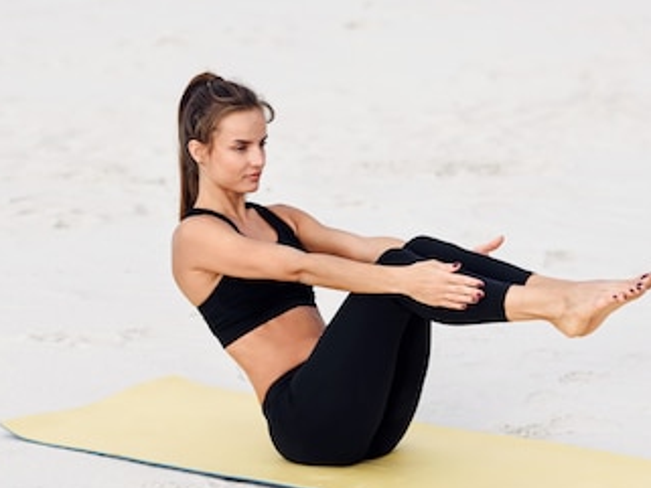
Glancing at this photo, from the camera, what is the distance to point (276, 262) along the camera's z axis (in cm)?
441

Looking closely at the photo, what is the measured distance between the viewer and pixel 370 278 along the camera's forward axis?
4241 millimetres

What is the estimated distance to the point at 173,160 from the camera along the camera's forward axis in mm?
9156

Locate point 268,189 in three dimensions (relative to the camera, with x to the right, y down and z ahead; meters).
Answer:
(-0.29, -0.28, 8.69)

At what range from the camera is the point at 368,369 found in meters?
4.33

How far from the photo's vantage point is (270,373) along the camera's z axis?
15.1 feet

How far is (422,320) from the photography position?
4.43 metres

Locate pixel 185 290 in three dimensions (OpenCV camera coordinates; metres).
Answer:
(-0.38, 0.13, 4.64)

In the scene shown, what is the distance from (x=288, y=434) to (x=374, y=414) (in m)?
0.26

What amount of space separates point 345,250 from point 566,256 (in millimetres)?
2612

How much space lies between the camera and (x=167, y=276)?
7.11 m

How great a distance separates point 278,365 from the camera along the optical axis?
4597mm

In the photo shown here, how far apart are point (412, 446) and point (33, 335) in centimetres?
192

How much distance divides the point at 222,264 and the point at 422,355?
0.59 metres

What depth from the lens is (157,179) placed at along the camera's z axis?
8.85 metres

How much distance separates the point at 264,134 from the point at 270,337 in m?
0.57

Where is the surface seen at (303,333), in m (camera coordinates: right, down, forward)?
(-0.06, 0.25, 4.66)

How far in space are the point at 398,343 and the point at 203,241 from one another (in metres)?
0.59
